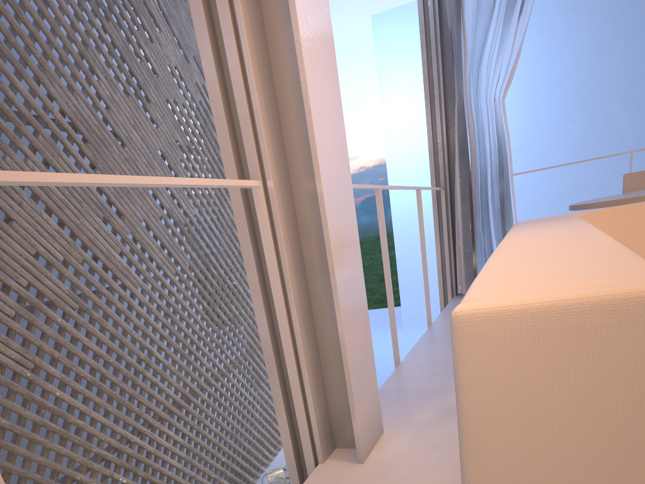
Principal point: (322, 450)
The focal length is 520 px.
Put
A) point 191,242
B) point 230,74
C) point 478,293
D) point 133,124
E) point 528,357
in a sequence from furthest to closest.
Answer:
point 191,242, point 133,124, point 230,74, point 478,293, point 528,357

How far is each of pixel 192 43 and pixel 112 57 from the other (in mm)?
1032

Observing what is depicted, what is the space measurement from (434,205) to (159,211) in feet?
5.57

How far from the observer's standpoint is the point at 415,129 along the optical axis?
768 cm

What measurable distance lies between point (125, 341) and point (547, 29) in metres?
7.40

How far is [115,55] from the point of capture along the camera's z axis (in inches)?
110

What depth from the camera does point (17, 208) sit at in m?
2.14

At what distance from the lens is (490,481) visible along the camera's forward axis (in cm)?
33

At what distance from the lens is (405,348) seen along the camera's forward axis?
773 centimetres

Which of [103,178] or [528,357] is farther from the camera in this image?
[103,178]

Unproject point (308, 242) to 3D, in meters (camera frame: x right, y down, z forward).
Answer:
(-0.02, -0.35, 0.88)

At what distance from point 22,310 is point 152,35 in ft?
7.18

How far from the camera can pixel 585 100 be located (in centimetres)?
686

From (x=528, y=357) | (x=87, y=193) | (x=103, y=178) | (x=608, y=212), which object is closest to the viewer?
(x=528, y=357)

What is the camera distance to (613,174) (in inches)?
279

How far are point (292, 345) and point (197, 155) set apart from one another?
11.0 feet

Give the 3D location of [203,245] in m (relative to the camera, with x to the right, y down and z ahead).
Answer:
(-0.83, -1.43, 3.61)

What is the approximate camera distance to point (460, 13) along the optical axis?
1992mm

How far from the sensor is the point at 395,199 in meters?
8.18

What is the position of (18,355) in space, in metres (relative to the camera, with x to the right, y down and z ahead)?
(-1.23, -0.38, 2.10)

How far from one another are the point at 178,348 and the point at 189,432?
0.53 metres

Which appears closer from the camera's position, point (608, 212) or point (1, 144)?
point (608, 212)

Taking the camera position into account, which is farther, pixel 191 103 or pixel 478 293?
pixel 191 103
